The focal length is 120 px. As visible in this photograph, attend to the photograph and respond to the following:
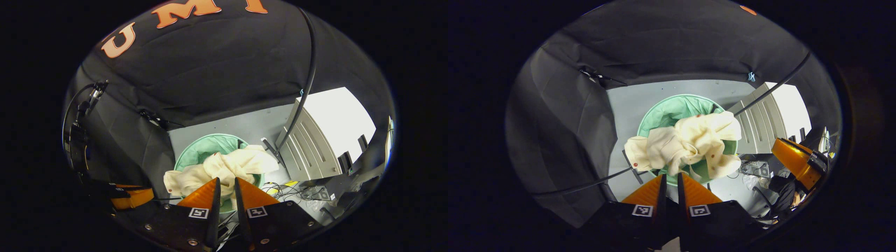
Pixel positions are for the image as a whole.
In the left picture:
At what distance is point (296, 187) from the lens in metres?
0.634

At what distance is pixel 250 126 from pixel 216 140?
24.48 inches

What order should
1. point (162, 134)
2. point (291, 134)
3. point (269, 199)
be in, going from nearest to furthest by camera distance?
point (269, 199)
point (291, 134)
point (162, 134)

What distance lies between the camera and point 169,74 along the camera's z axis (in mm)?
632

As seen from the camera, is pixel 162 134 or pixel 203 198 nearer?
pixel 203 198

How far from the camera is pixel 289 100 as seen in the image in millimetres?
1054

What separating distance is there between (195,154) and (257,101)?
2.677 ft

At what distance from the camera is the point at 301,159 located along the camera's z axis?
0.495 metres

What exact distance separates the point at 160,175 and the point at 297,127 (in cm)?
113.5

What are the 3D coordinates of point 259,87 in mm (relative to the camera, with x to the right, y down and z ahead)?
(311, -405, 879)

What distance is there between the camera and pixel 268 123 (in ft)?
3.368

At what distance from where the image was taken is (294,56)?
608 mm

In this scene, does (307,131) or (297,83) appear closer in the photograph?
(307,131)

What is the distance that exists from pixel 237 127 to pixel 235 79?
0.508 metres

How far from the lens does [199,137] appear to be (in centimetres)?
110.3

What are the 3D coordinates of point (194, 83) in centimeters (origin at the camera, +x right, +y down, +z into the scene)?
(-22.6, -38.6, 74.9)

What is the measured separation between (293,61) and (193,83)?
0.881 m

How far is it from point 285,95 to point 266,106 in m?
0.255

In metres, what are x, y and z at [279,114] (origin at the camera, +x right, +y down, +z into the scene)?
(0.576, -0.168, 1.047)

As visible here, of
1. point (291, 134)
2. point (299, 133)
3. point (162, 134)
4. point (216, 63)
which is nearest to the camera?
point (299, 133)

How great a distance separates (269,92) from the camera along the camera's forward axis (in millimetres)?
941

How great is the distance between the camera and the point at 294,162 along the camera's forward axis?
1.926ft

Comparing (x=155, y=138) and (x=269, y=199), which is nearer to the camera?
(x=269, y=199)
